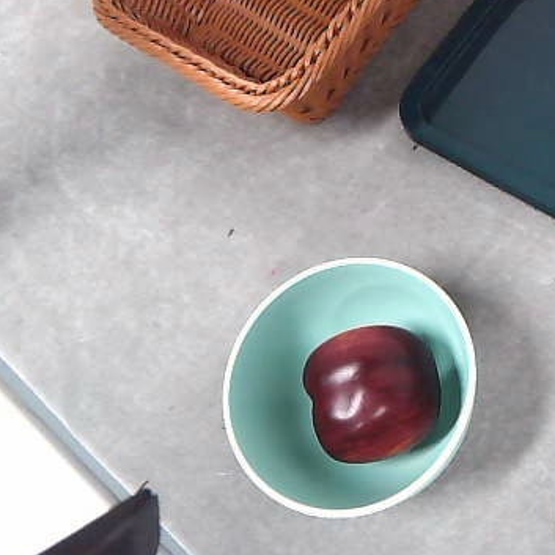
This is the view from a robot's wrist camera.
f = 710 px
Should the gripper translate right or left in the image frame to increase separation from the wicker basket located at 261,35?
right
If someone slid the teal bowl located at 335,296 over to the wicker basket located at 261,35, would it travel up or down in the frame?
up
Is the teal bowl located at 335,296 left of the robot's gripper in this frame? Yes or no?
yes
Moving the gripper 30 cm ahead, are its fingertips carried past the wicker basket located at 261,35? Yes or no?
no
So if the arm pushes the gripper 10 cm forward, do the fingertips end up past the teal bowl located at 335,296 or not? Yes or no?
no
